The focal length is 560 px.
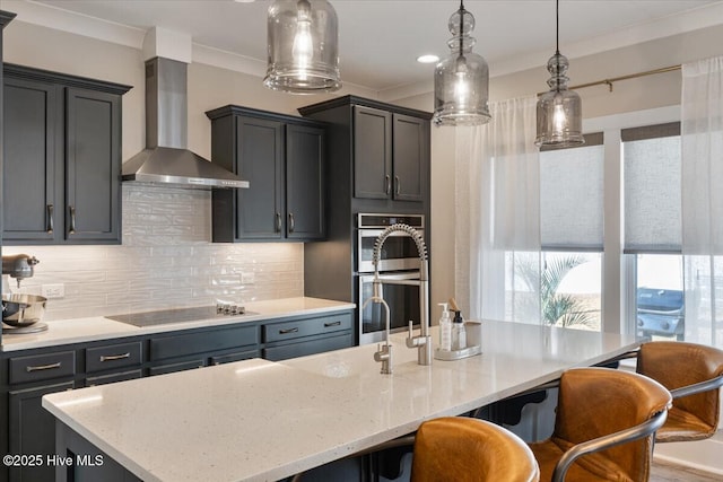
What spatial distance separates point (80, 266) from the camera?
359 centimetres

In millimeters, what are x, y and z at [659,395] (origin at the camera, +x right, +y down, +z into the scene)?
(931, 484, 1747)

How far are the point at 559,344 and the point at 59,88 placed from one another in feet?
10.1

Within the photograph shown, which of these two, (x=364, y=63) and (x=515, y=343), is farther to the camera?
(x=364, y=63)

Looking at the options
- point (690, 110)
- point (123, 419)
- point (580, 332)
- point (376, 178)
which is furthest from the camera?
point (376, 178)

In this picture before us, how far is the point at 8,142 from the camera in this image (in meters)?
3.04

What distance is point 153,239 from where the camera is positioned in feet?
12.9

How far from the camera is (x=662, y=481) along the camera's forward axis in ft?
11.1

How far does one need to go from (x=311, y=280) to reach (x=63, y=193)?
6.82ft

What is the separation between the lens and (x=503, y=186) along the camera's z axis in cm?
439

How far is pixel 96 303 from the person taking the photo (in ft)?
12.0

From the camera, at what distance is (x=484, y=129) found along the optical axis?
14.8 feet

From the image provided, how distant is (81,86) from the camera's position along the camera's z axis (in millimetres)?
3314

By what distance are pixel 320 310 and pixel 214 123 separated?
162 centimetres

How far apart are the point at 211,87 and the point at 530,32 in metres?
2.36

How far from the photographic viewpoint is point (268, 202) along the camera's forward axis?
4227 millimetres

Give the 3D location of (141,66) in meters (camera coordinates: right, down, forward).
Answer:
(-1.53, -1.22, 3.88)

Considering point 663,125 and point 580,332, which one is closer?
point 580,332

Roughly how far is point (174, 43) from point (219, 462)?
132 inches

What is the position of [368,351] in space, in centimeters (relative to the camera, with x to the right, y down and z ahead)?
(3, 49, 250)

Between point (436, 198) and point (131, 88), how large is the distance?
2.66 meters

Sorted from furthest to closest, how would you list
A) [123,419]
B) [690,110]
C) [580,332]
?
[690,110] > [580,332] > [123,419]

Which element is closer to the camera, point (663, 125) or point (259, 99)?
point (663, 125)
